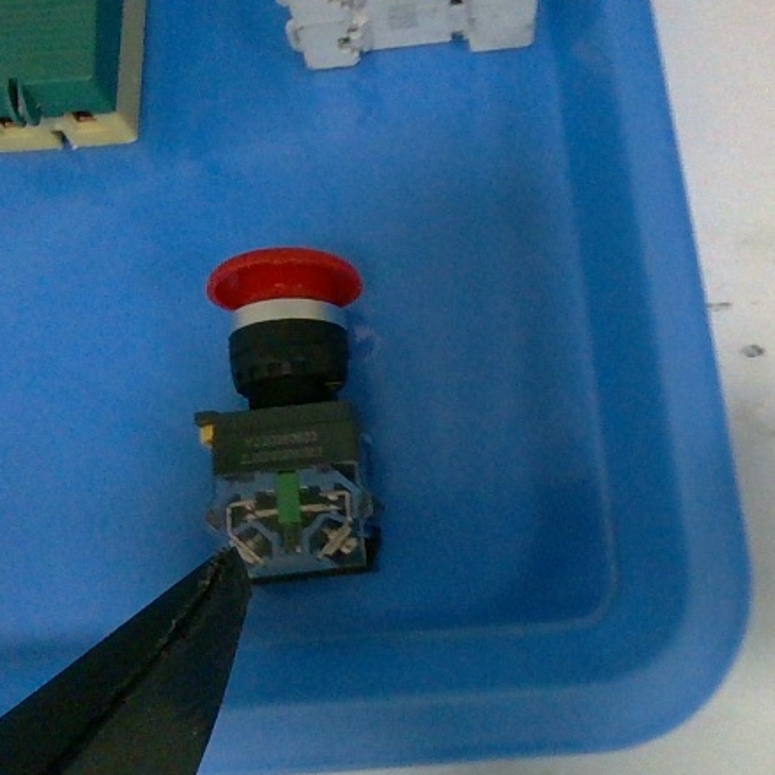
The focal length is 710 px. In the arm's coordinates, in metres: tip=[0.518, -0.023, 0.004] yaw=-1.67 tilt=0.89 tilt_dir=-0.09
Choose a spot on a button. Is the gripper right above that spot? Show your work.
Button: at (285, 420)
Where the gripper would land: (492, 607)
Offset right in the picture: about -0.047 m
Offset up in the picture: about 0.037 m
Picture right, in the arm's axes = (cos(yaw), sin(yaw)) = (cos(-1.67), sin(-1.67)) = (-0.099, -0.995)
Picture up, in the arm's axes = (-sin(yaw), cos(yaw)) = (0.995, -0.099)
Move = offset right * picture right + offset up * picture up = -0.047 * (-0.099, -0.995) + 0.037 * (0.995, -0.099) = (0.041, 0.043) m
New position = tip + move = (0.518, -0.023) + (0.041, 0.043) = (0.559, 0.020) m
Distance to move = sqrt(0.041^2 + 0.043^2) = 0.059 m
Lined up (within 0.02 m)? 0.059 >= 0.02, so no
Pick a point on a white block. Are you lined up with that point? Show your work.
White block: at (407, 7)
Where the gripper would land: (492, 607)
Offset right in the picture: about -0.025 m
Offset up in the picture: about 0.165 m
Picture right, in the arm's axes = (cos(yaw), sin(yaw)) = (cos(-1.67), sin(-1.67)) = (-0.099, -0.995)
Picture up, in the arm's axes = (-sin(yaw), cos(yaw)) = (0.995, -0.099)
Move = offset right * picture right + offset up * picture up = -0.025 * (-0.099, -0.995) + 0.165 * (0.995, -0.099) = (0.167, 0.009) m
New position = tip + move = (0.518, -0.023) + (0.167, 0.009) = (0.685, -0.014) m
Distance to move = sqrt(0.167^2 + 0.009^2) = 0.167 m
Lined up (within 0.02 m)? 0.167 >= 0.02, so no
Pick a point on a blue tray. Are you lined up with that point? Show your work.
Blue tray: at (600, 329)
Where the gripper would land: (492, 607)
Offset right in the picture: about 0.029 m
Offset up in the picture: about 0.072 m
Picture right, in the arm's axes = (cos(yaw), sin(yaw)) = (cos(-1.67), sin(-1.67)) = (-0.099, -0.995)
Picture up, in the arm's axes = (-sin(yaw), cos(yaw)) = (0.995, -0.099)
Move = offset right * picture right + offset up * picture up = 0.029 * (-0.099, -0.995) + 0.072 * (0.995, -0.099) = (0.069, -0.036) m
New position = tip + move = (0.518, -0.023) + (0.069, -0.036) = (0.587, -0.059) m
Distance to move = sqrt(0.069^2 + (-0.036)^2) = 0.078 m
Lined up (within 0.02 m)? 0.078 >= 0.02, so no
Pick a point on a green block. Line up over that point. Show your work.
Green block: at (39, 55)
Where the gripper would land: (492, 607)
Offset right in the picture: about -0.122 m
Offset up in the picture: about 0.137 m
Picture right, in the arm's axes = (cos(yaw), sin(yaw)) = (cos(-1.67), sin(-1.67)) = (-0.099, -0.995)
Picture up, in the arm's axes = (-sin(yaw), cos(yaw)) = (0.995, -0.099)
Move = offset right * picture right + offset up * picture up = -0.122 * (-0.099, -0.995) + 0.137 * (0.995, -0.099) = (0.148, 0.108) m
New position = tip + move = (0.518, -0.023) + (0.148, 0.108) = (0.666, 0.085) m
Distance to move = sqrt(0.148^2 + 0.108^2) = 0.183 m
Lined up before the move (within 0.02 m)? 0.183 >= 0.02, so no
